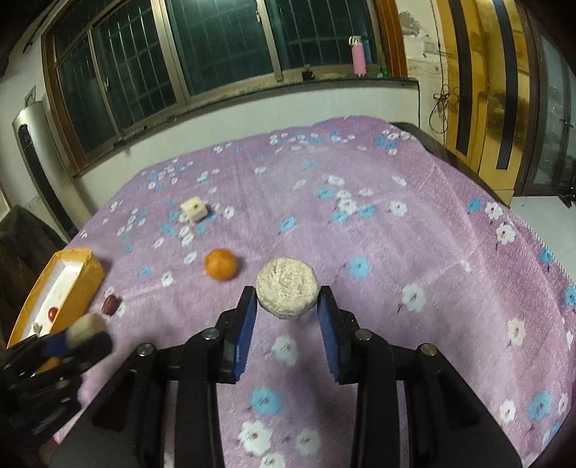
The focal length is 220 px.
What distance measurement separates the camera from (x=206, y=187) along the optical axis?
38.1 centimetres

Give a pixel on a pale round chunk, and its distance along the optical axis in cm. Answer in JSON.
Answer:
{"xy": [288, 293], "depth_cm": 10.3}

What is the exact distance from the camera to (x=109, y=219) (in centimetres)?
40.5

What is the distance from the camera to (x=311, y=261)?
0.633 feet

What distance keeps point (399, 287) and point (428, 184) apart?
0.166 meters

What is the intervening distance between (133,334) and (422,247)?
29.5 cm

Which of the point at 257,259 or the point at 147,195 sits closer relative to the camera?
the point at 257,259

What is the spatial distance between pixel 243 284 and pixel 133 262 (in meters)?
0.188

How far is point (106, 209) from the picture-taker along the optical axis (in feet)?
1.489

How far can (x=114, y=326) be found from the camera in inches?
7.09

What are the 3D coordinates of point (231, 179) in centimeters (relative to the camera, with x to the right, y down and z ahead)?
(-9.5, -10.3, 37.7)

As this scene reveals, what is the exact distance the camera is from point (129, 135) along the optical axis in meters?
1.089

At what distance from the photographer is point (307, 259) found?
0.639 feet

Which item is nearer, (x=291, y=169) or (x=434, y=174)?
(x=434, y=174)

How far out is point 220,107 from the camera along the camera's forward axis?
102.5 cm

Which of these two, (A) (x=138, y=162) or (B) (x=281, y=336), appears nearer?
(B) (x=281, y=336)

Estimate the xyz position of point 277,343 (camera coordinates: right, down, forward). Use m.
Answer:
(-0.006, 0.079, 0.151)

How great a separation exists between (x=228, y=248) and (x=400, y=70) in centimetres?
123.2
